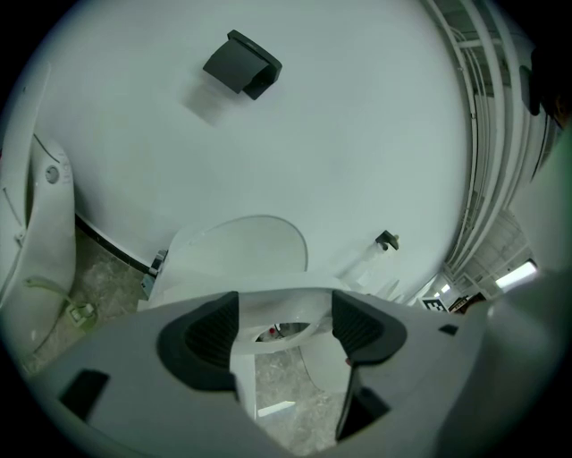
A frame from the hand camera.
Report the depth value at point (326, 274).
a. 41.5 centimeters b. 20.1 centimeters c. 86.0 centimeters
c
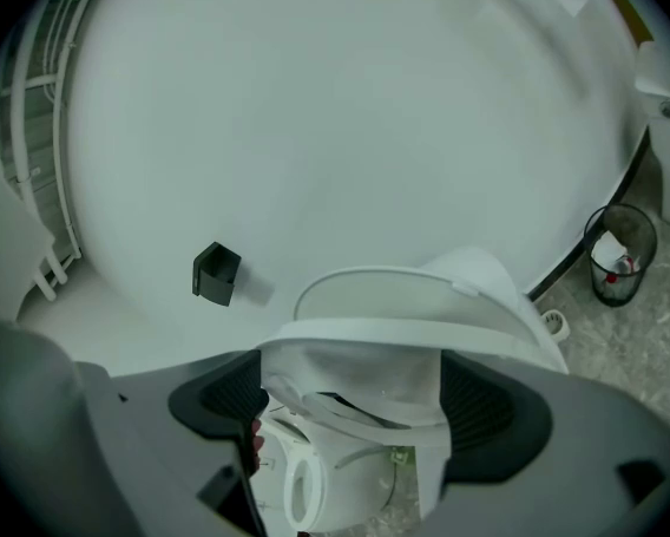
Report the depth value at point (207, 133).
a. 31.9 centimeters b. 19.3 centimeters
a
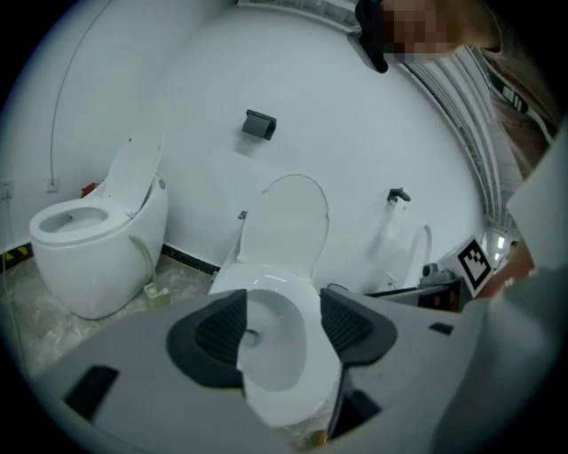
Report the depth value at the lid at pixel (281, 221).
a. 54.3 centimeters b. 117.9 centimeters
a
